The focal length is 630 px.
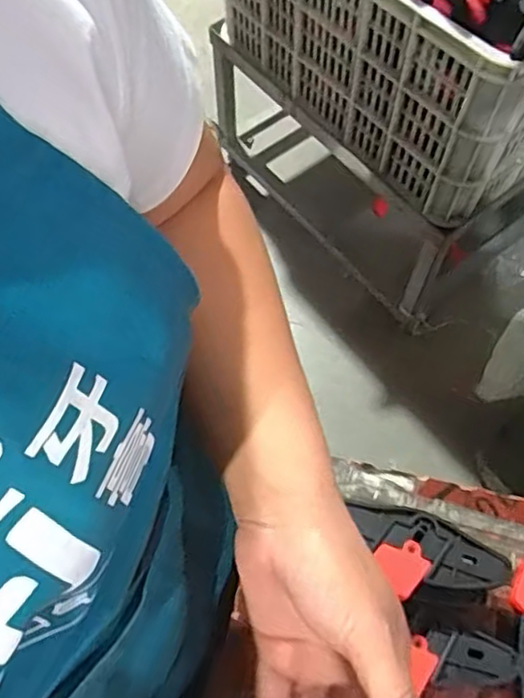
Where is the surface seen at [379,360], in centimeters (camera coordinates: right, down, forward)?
(23.8, 2.0, 129.0)

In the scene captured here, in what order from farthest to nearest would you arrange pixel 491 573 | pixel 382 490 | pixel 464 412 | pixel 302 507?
pixel 464 412 > pixel 382 490 > pixel 491 573 > pixel 302 507

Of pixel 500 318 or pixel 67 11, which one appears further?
pixel 500 318

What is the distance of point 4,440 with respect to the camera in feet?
0.534

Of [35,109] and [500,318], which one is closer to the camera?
[35,109]

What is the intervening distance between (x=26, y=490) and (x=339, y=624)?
15.8 centimetres

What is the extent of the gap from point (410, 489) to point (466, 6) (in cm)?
55.6

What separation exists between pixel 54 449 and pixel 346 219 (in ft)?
4.525

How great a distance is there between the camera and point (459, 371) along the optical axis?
1.253m

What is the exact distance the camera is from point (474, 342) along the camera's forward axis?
50.34 inches

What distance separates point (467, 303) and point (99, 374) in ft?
3.959

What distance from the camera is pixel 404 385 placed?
1.270 m

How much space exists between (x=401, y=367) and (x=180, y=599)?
98.7 centimetres

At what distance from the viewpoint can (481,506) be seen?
0.455 m

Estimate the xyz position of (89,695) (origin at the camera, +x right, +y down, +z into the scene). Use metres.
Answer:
(-0.081, 0.162, 0.304)

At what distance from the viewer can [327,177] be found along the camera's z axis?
1481 mm

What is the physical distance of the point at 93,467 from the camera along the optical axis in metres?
0.185

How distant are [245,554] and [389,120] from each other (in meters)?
0.770

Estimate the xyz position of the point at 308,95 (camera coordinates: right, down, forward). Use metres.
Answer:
(0.078, -0.429, 1.037)

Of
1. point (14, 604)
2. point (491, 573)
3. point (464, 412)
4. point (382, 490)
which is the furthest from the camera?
point (464, 412)

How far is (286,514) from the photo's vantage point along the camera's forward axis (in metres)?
0.298

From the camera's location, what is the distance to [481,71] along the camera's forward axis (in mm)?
712

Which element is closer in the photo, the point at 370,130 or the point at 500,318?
the point at 370,130
